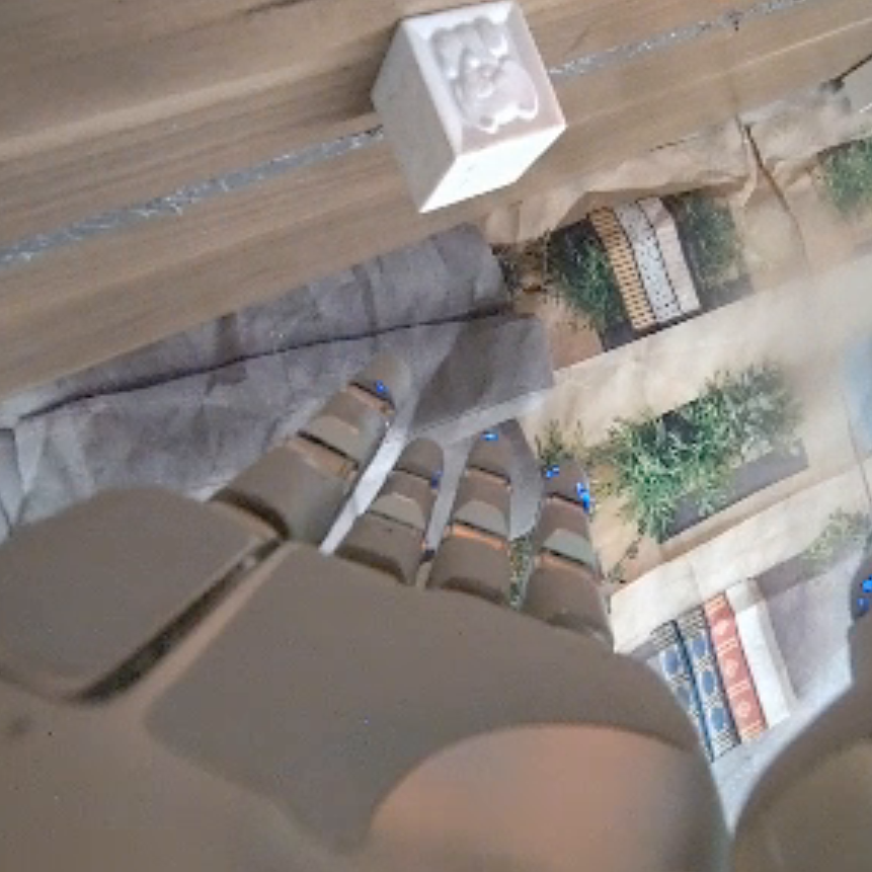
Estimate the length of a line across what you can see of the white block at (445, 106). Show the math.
True size: about 6.9 cm
Opposite edges: (385, 131), (543, 67)
Size in the image = sqrt((543 - 385)^2 + (131 - 67)^2) = 170 px
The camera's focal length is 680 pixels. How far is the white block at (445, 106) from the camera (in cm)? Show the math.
Distance from the camera = focal length * true size / size in the image = 680 * 6.9 / 170 = 27.6 cm
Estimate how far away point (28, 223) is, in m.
0.264
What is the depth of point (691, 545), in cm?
68.1
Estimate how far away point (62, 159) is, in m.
0.234
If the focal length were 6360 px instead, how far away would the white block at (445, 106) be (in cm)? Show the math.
Distance from the camera = focal length * true size / size in the image = 6360 * 6.9 / 170 = 258.1 cm
